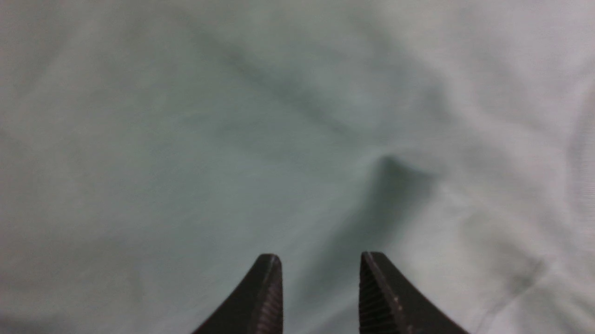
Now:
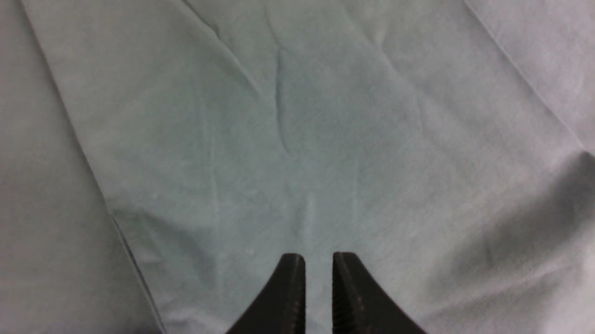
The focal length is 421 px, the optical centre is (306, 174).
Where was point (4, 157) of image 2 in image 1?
out of view
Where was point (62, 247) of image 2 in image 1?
out of view
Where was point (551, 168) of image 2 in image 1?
[362, 177]
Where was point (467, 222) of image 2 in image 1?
[295, 249]
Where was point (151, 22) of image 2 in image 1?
out of view
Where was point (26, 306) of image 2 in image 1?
out of view
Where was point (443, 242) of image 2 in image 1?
hidden
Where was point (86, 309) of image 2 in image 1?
out of view
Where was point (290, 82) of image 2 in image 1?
[90, 163]
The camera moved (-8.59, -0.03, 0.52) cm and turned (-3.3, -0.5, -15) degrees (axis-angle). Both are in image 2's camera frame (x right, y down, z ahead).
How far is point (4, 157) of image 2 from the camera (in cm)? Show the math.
Same point in image 1: out of view, so can't triangulate
Depth by eye ≈ 18.4 cm
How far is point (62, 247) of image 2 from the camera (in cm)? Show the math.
Same point in image 1: out of view, so can't triangulate
Depth by eye ≈ 18.6 cm
